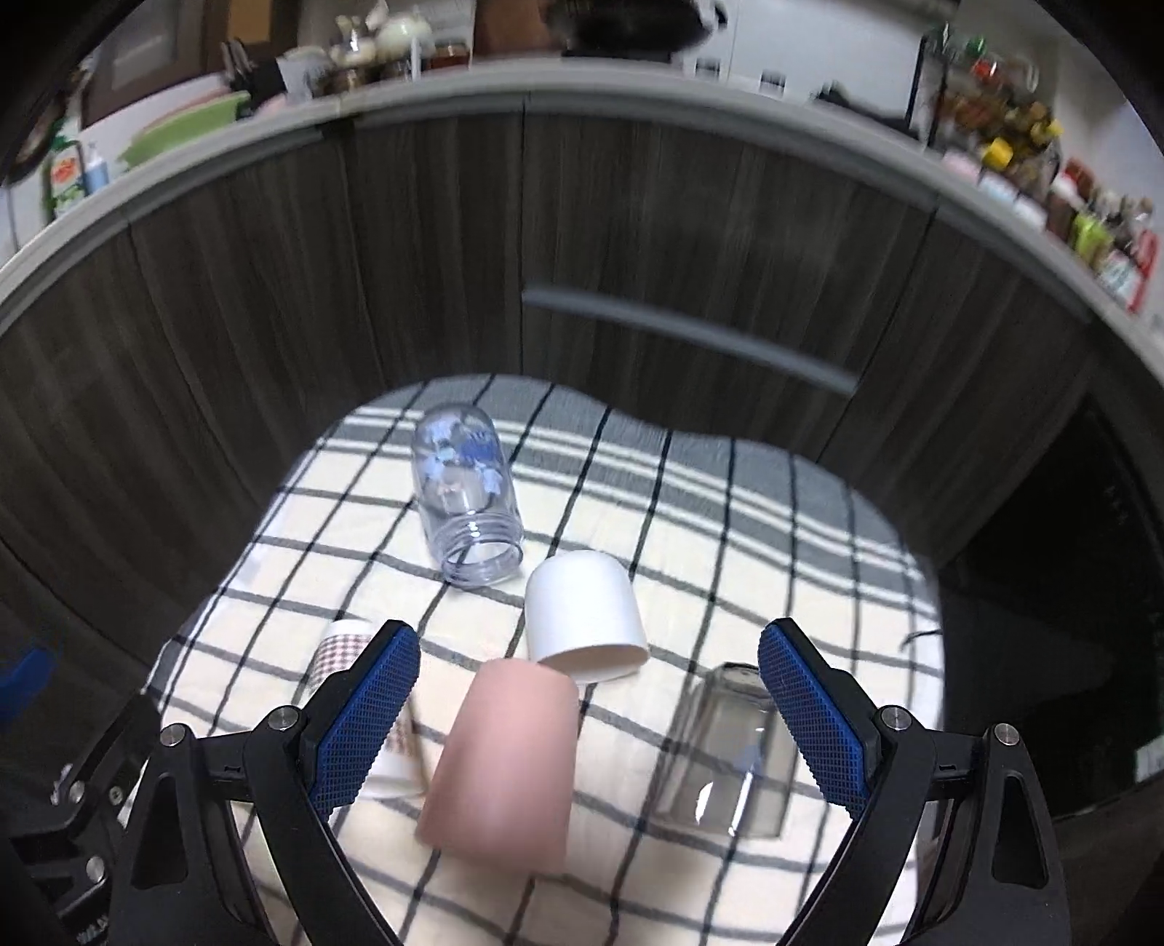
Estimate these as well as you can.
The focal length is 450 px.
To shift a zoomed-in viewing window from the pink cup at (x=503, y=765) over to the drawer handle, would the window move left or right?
right
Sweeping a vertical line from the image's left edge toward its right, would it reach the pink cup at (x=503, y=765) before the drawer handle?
yes
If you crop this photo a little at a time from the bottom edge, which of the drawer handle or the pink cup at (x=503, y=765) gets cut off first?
the pink cup
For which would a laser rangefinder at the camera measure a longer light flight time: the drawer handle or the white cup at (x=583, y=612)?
the drawer handle
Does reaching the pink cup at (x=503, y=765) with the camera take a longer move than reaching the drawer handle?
no
